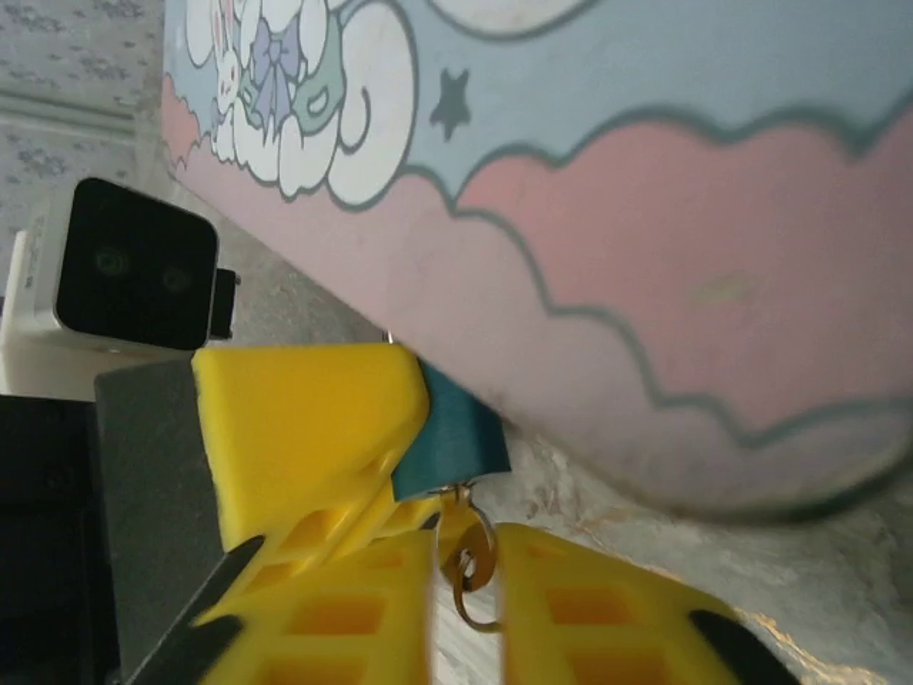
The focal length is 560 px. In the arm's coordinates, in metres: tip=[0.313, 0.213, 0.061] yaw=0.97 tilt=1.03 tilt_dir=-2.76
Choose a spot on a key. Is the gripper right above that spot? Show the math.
Key: pixel (465, 562)
Going straight down, the gripper lands at: (470, 552)
Gap right in the picture ≈ 0.000 m
Gap up in the picture ≈ -0.002 m
Picture right, in the arm's axes = (cos(yaw), sin(yaw)) = (cos(0.97), sin(0.97)) = (0.565, 0.825)
Picture up, in the arm's axes = (-sin(yaw), cos(yaw)) = (-0.825, 0.565)
Move = gap right · picture right + gap up · picture up = 0.000 · (0.565, 0.825) + (-0.002) · (-0.825, 0.565) = (0.002, -0.001) m
Target = tip + move = (0.313, 0.213) + (0.002, -0.001) = (0.315, 0.212) m
Distance to move = √(0.002² + (-0.001)²) = 0.002 m
Lined up (within 0.02 m)? 0.002 < 0.02, so yes
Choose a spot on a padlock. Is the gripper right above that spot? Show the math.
Padlock: pixel (450, 445)
Going straight down, the gripper lands at: (470, 552)
Gap right in the picture ≈ 0.002 m
Gap up in the picture ≈ 0.018 m
Picture right, in the arm's axes = (cos(yaw), sin(yaw)) = (cos(0.97), sin(0.97)) = (0.565, 0.825)
Picture up, in the arm's axes = (-sin(yaw), cos(yaw)) = (-0.825, 0.565)
Move = gap right · picture right + gap up · picture up = 0.002 · (0.565, 0.825) + 0.018 · (-0.825, 0.565) = (-0.014, 0.012) m
Target = tip + move = (0.313, 0.213) + (-0.014, 0.012) = (0.299, 0.225) m
Distance to move = √((-0.014)² + 0.012²) = 0.018 m
Lined up (within 0.02 m)? 0.018 < 0.02, so yes
